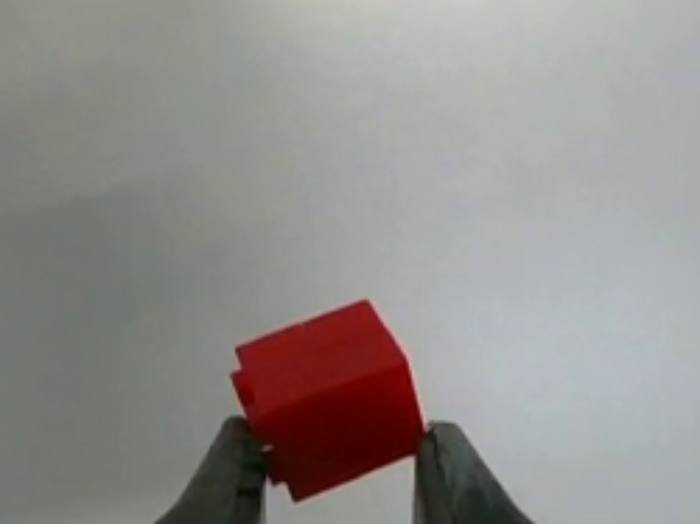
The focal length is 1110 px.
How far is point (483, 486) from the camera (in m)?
0.115
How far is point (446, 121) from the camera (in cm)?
24.9
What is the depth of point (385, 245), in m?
0.256
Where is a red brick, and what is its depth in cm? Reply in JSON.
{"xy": [326, 390], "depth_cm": 13.0}
